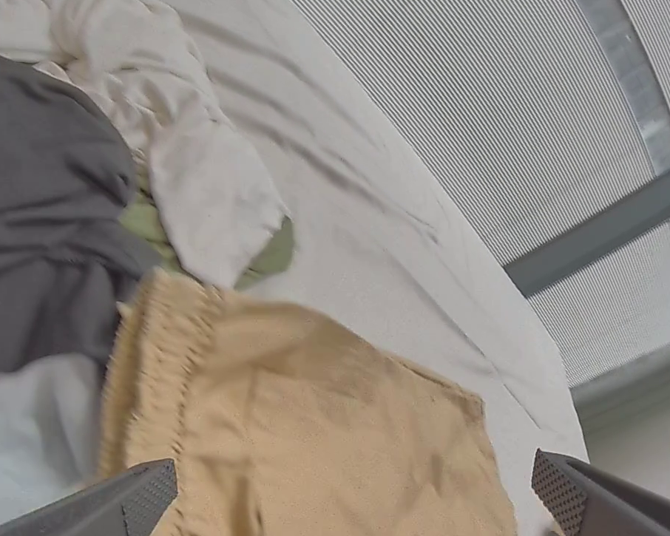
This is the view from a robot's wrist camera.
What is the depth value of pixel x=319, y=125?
approx. 56.4 cm

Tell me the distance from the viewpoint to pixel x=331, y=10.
approx. 100.2 cm

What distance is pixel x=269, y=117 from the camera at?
approx. 45.4 cm

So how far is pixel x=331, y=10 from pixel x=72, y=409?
approx. 119.6 cm

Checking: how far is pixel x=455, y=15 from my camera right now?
approx. 96.8 cm

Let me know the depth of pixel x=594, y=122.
approx. 107.6 cm

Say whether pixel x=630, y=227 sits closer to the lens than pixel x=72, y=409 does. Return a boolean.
false

